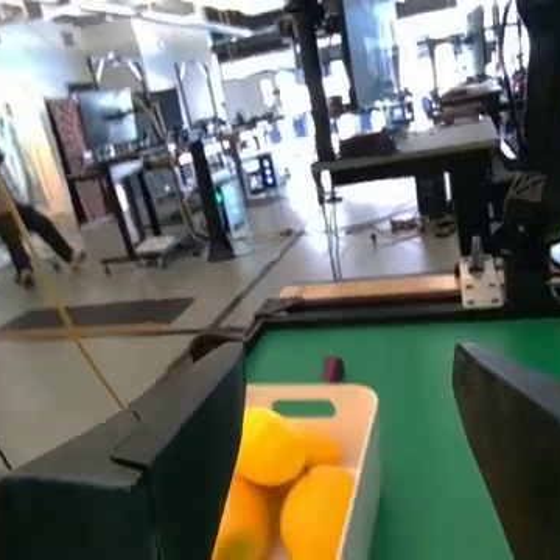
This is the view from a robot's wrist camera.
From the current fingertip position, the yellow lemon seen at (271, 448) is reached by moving 4 cm to the left, 17 cm down and 19 cm forward.
